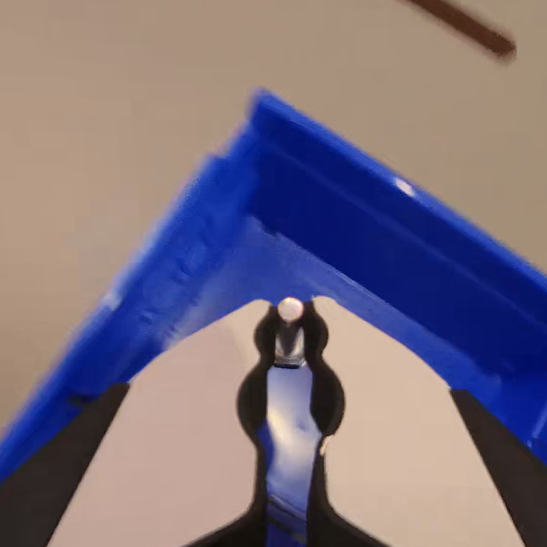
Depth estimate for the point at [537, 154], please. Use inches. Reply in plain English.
The distance between the lens and the point at [537, 154] is 13.5 inches.
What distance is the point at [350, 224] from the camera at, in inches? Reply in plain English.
Looking through the camera, the point at [350, 224] is about 10.1 inches away.
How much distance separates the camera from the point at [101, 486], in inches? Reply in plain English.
From the viewpoint of this photo, the point at [101, 486] is 2.8 inches away.
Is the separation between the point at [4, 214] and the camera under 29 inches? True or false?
true
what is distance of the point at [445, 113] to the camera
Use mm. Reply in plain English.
The point at [445, 113] has a depth from the camera of 341 millimeters.
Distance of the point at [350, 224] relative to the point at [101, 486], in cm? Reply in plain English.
The direct distance between the point at [101, 486] and the point at [350, 224] works out to 20.3 centimeters.
